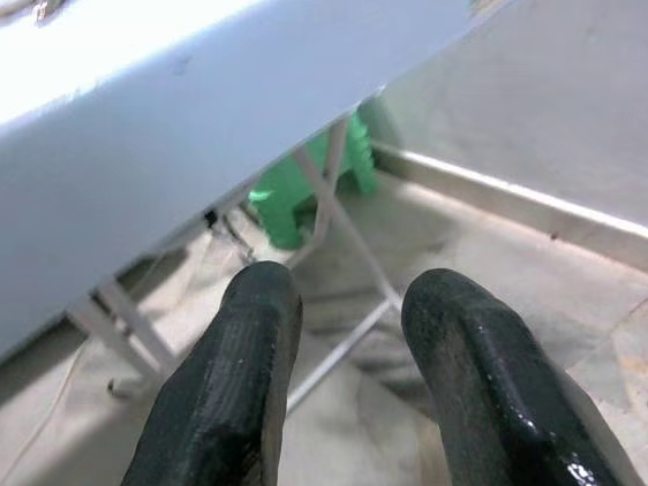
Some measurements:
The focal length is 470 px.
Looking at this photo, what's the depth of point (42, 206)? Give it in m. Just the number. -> 0.109
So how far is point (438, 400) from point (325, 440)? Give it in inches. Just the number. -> 30.5
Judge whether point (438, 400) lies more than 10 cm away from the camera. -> No
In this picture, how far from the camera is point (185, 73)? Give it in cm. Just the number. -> 12.2
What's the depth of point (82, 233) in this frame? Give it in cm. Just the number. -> 11.6
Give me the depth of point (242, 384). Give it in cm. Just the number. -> 6.0
